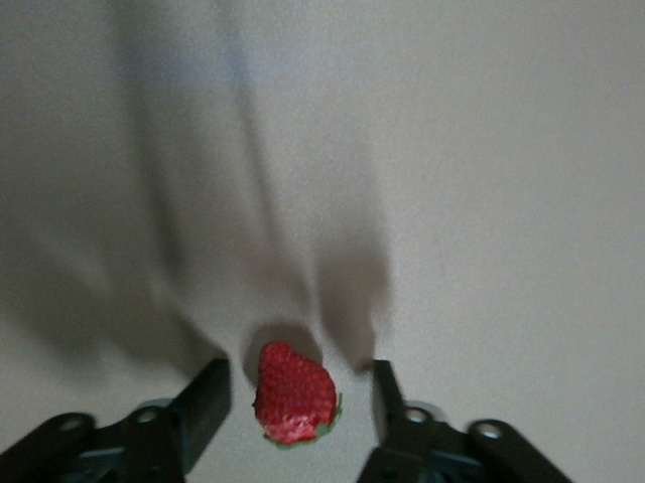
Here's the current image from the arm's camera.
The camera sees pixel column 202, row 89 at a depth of 120 mm.
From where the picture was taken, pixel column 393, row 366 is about 162 mm away.
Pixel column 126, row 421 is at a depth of 115 mm.
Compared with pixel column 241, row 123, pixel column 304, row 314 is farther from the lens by 23 mm.
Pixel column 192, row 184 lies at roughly 127 mm from the camera.
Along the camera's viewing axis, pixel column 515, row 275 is 161 mm out.
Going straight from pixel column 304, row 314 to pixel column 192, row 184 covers 62 mm.
